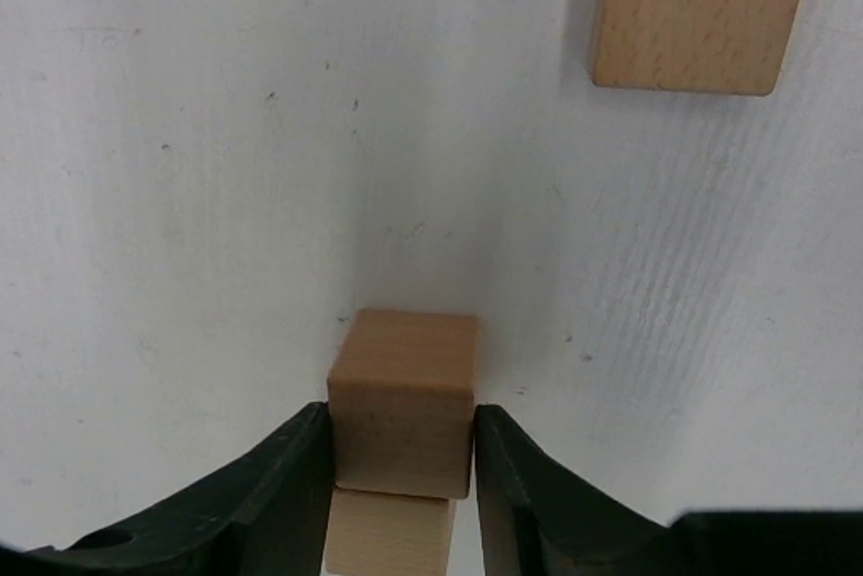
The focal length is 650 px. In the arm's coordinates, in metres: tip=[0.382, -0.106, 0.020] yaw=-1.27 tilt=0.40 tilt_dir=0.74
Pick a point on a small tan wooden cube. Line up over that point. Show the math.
Small tan wooden cube: pixel (402, 374)
Spot straight below the gripper: (397, 452)
Error right in the picture ≈ 0.003 m
Error up in the picture ≈ 0.023 m
Picture right, in the arm's axes = (cos(yaw), sin(yaw)) = (cos(-1.27), sin(-1.27)) = (0.296, -0.955)
Picture up, in the arm's axes = (-sin(yaw), cos(yaw)) = (0.955, 0.296)
Move = error right × picture right + error up × picture up = 0.003 × (0.296, -0.955) + 0.023 × (0.955, 0.296) = (0.023, 0.004) m
New position = tip + move = (0.382, -0.106) + (0.023, 0.004) = (0.405, -0.102) m
Distance to move = √(0.023² + 0.004²) = 0.023 m
Lined up before moving (within 0.02 m)? 0.023 ≥ 0.02, so no
